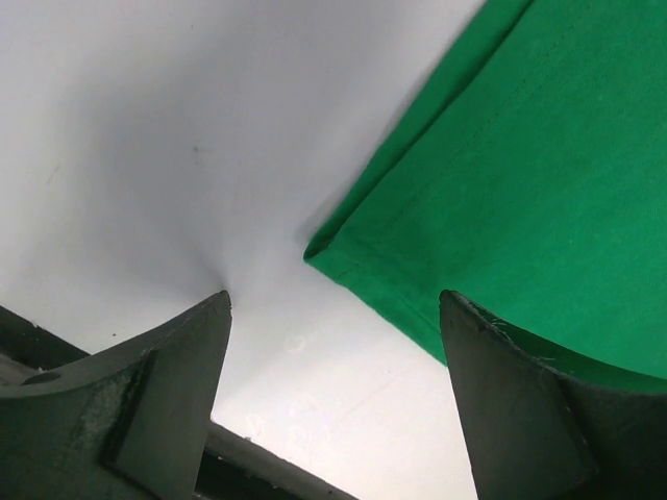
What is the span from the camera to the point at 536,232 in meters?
0.15

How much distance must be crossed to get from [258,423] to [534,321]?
0.13m

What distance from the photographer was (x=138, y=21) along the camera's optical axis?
0.359 ft

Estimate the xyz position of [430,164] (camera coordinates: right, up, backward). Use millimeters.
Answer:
(30, 29, -132)

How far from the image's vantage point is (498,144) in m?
0.13

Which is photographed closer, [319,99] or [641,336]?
[319,99]

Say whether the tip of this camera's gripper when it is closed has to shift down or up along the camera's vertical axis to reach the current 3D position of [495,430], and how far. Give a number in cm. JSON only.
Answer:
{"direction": "down", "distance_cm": 2.6}

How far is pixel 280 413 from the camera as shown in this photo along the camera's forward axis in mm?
182

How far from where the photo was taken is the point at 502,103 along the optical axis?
126 mm

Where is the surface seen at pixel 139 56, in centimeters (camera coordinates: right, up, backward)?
(-5.6, 5.5, -11.3)

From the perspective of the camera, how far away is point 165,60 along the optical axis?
11.4 cm

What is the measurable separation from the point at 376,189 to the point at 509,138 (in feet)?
0.15

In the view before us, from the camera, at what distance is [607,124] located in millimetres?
133

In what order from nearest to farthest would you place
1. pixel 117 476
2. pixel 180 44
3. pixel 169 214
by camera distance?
pixel 117 476 → pixel 180 44 → pixel 169 214

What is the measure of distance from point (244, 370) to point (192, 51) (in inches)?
4.69

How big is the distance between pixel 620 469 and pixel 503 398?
3.4cm

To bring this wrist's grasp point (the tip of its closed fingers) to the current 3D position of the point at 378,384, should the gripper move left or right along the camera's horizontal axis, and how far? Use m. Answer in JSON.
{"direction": "right", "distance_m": 0.020}

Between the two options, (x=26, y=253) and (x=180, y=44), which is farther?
(x=26, y=253)

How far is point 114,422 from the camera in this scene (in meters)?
0.07

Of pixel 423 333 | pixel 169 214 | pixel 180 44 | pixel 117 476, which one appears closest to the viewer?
pixel 117 476

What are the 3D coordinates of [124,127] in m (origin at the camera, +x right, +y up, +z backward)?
(-0.064, 0.038, -0.121)

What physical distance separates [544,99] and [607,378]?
0.302ft

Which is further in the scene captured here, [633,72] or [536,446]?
[633,72]

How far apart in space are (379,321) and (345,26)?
0.11 metres

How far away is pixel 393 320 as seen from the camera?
0.529ft

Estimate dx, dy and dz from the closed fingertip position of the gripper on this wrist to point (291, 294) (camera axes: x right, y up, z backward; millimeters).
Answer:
(-16, 2, -5)

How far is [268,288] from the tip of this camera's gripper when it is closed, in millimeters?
24
